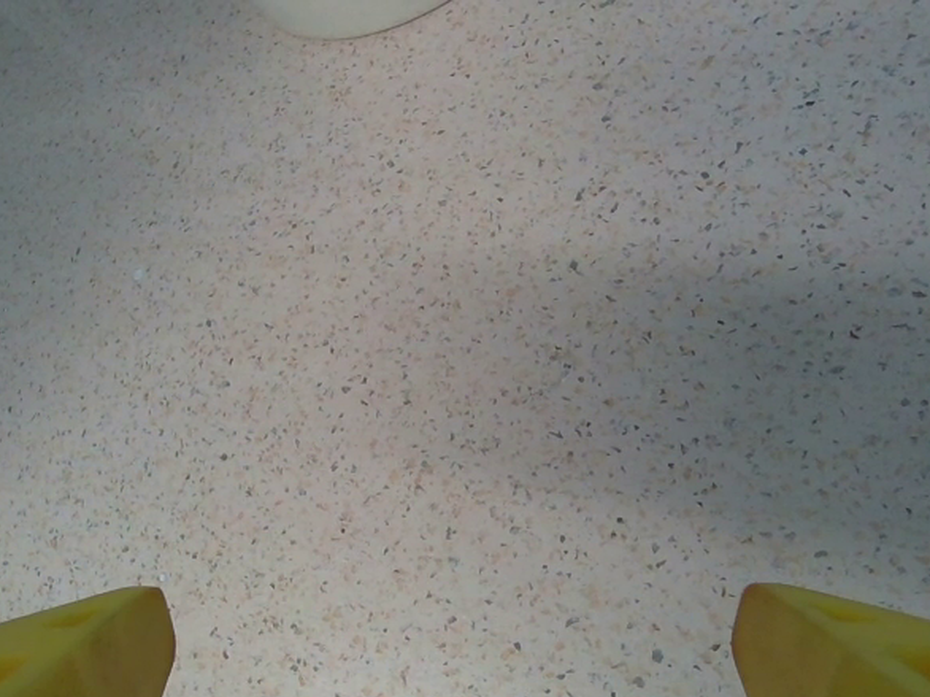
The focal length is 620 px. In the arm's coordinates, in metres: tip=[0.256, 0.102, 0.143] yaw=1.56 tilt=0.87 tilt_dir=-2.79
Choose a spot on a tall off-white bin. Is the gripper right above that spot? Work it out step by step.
Tall off-white bin: at (338, 24)
Where the gripper would land: (604, 609)
Gap right in the image ~ -0.109 m
Gap up in the image ~ 0.295 m
Image right, in the arm's axes = (cos(yaw), sin(yaw)) = (cos(1.56), sin(1.56)) = (0.011, 1.000)
Image up, in the arm's axes = (-sin(yaw), cos(yaw)) = (-1.000, 0.011)
Move = gap right * image right + gap up * image up = -0.109 * (0.011, 1.000) + 0.295 * (-1.000, 0.011) = (-0.296, -0.106) m
New position = tip + move = (0.256, 0.102) + (-0.296, -0.106) = (-0.040, -0.004) m
Length of the move = sqrt((-0.296)**2 + (-0.106)**2) = 0.314 m
Lined up (within 0.02 m)? 0.314 >= 0.02, so no
